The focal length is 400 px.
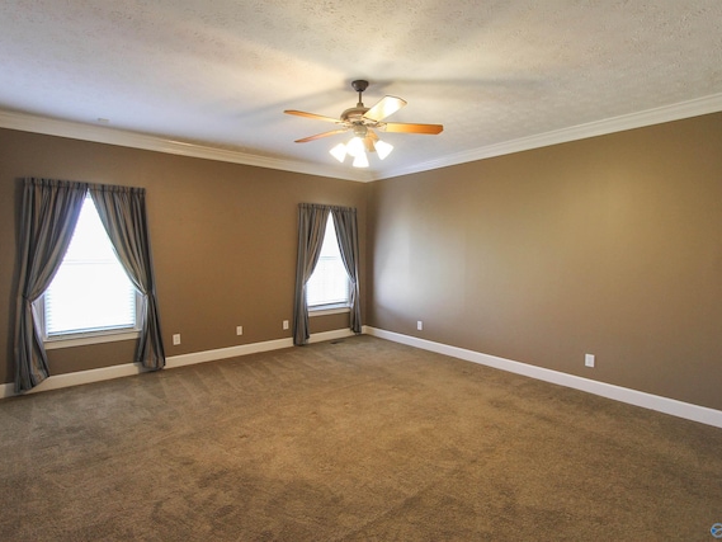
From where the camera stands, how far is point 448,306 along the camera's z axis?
5.46 metres

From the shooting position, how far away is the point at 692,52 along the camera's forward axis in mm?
2499

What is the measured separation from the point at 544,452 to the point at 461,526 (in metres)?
1.11

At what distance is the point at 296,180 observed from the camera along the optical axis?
578 cm

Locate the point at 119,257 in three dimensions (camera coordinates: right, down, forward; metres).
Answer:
(-2.64, -0.15, 4.32)

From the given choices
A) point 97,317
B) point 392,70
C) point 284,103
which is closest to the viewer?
point 392,70

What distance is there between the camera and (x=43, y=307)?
3998 mm

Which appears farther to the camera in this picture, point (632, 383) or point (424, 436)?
point (632, 383)

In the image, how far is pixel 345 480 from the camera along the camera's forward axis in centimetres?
254

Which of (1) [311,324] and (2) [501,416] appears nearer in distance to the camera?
(2) [501,416]

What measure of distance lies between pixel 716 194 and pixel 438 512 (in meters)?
3.37

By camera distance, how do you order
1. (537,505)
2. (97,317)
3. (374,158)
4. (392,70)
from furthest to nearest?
(374,158) > (97,317) > (392,70) > (537,505)

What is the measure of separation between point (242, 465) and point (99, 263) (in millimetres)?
2959

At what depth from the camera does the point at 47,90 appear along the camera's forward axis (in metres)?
3.16

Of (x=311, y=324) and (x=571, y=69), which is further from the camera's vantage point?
(x=311, y=324)

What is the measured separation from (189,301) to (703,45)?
5170mm

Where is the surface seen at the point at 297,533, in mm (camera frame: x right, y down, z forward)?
(-330, 1364, 2063)

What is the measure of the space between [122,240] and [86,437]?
2.12 meters

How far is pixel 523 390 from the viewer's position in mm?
4161

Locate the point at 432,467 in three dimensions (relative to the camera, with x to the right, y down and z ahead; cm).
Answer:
(48, 133, 270)

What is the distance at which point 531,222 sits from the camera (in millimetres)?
4566

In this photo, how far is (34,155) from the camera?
3.88 m

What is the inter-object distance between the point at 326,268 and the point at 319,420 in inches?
125
